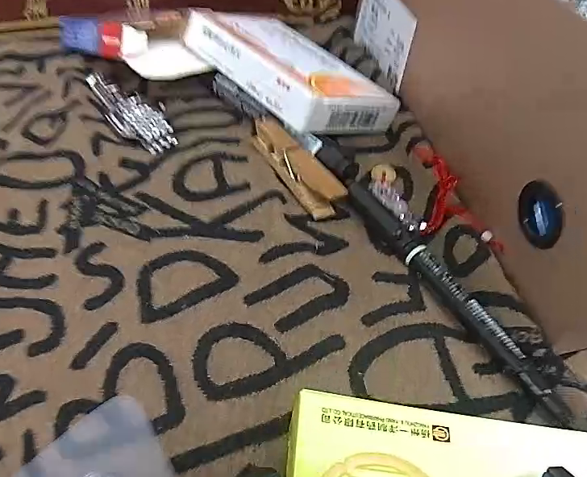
Looking through the camera, the wooden clothespin seen at 300,167 is about 0.264 meters away.
The clip strip seen at 129,110 has a depth from the camera of 0.297 meters.
In camera coordinates, point 451,396 has a depth of 0.199 meters.
The depth of point 68,321 is 0.209 meters.
The distance between the lens and the black pen seen at 455,293 is 0.224 meters.
Weighing point 338,253 against point 395,395 for camera distance, the nearer is point 395,395.
